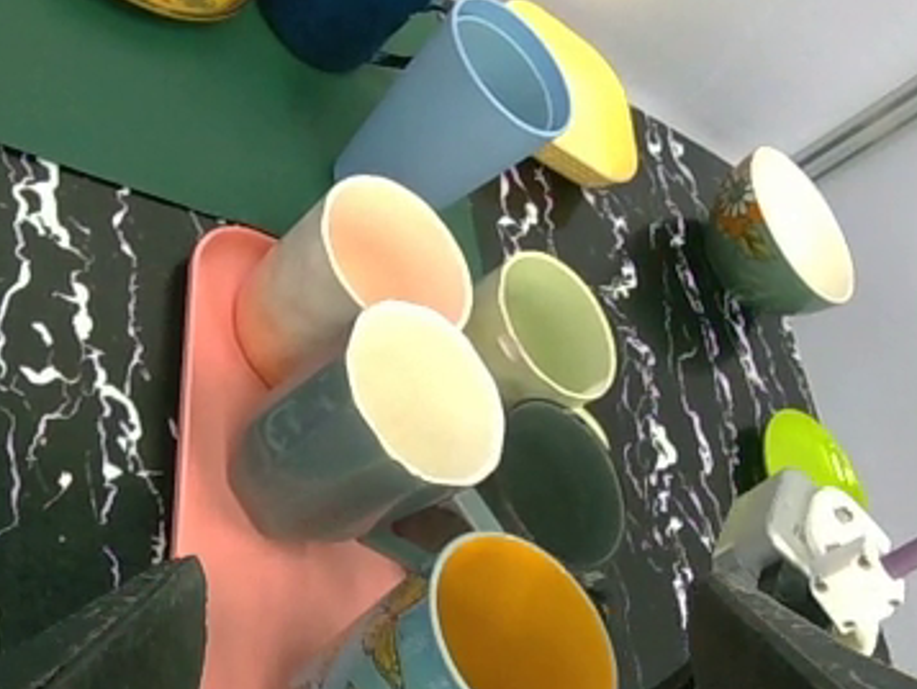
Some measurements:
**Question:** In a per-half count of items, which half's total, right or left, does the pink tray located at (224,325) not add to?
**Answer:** right

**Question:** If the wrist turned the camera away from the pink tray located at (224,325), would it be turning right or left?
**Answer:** right

